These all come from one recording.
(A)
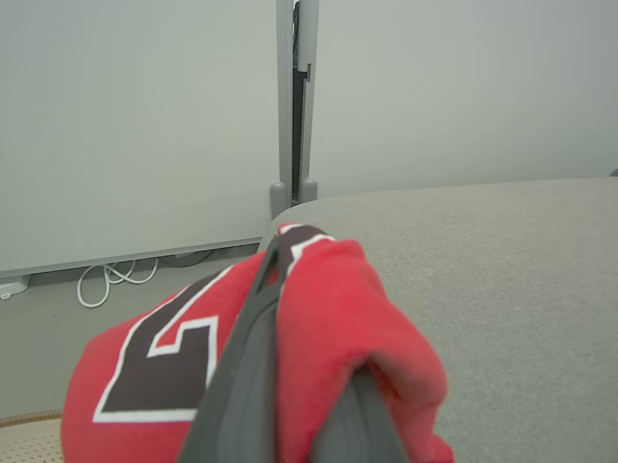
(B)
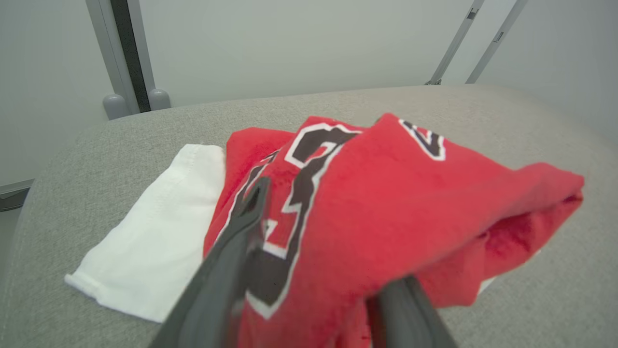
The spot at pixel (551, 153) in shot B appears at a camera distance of thirty-two centimetres.
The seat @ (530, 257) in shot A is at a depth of thirty-seven centimetres.
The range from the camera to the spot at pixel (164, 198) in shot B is sixteen centimetres.
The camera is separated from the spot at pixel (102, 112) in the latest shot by forty-six centimetres.
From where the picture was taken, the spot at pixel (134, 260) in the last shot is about thirteen centimetres away.
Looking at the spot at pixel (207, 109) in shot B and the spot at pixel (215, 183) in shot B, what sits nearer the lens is the spot at pixel (215, 183) in shot B.
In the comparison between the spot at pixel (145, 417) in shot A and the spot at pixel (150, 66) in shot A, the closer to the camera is the spot at pixel (145, 417) in shot A.
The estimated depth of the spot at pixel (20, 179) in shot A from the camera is sixty centimetres.
